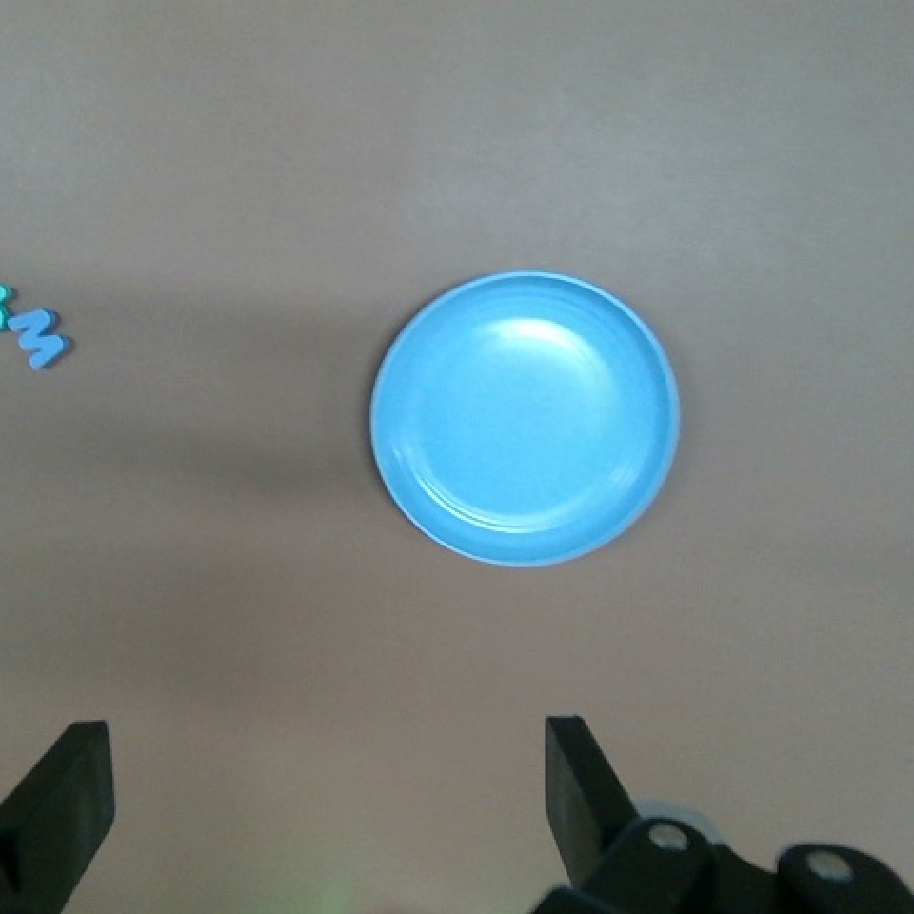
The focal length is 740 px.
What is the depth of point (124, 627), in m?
0.577
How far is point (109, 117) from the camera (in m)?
0.478
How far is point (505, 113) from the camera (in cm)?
45.6
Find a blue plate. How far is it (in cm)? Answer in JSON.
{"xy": [524, 400], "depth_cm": 49.6}
